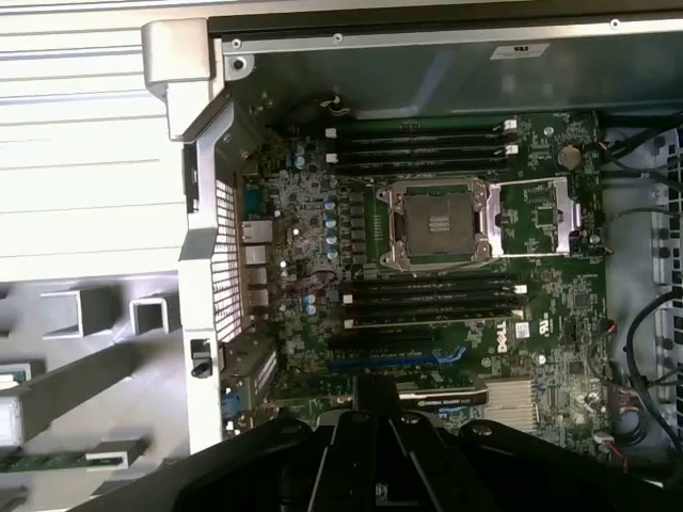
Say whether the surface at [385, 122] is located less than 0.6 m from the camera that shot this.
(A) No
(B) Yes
B
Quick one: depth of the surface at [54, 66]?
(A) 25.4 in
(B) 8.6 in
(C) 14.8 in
C
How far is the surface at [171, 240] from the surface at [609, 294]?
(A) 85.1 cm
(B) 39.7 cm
B
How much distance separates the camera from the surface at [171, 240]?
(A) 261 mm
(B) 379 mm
B
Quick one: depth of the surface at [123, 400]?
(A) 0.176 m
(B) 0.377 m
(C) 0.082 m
B
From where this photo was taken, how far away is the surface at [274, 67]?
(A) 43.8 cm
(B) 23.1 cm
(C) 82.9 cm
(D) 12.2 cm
B
